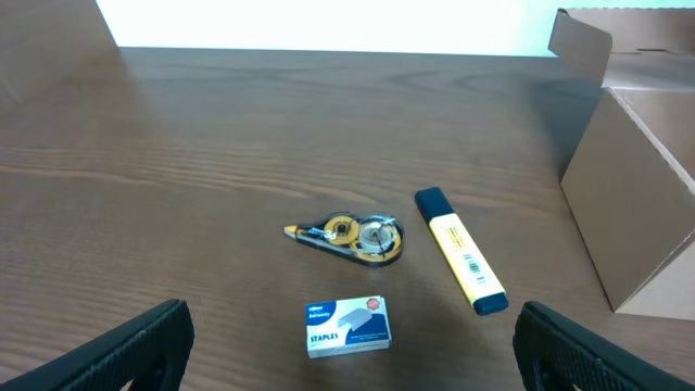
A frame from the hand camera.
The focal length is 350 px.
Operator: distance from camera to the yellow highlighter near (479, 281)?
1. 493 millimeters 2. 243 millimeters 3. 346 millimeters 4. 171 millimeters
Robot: 2. 243 millimeters
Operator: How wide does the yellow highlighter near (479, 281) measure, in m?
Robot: 0.024 meters
